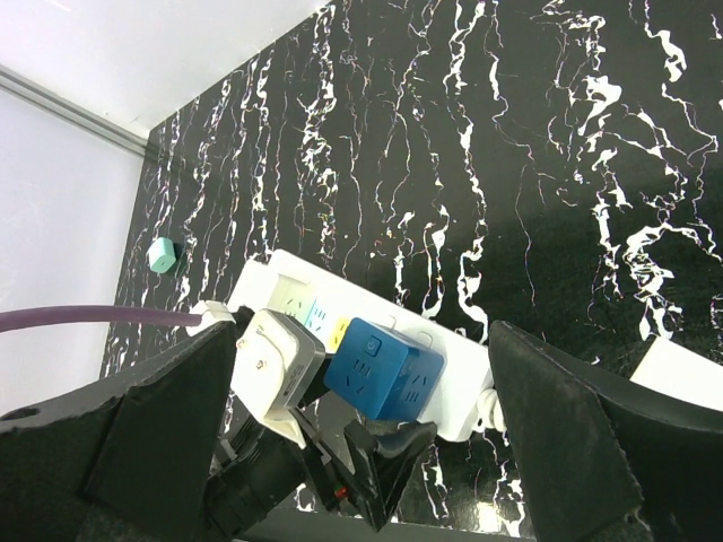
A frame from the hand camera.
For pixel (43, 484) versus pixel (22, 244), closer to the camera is pixel (43, 484).
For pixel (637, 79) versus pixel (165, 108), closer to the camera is pixel (637, 79).
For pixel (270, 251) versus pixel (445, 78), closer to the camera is pixel (445, 78).
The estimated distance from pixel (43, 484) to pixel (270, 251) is 537 millimeters.
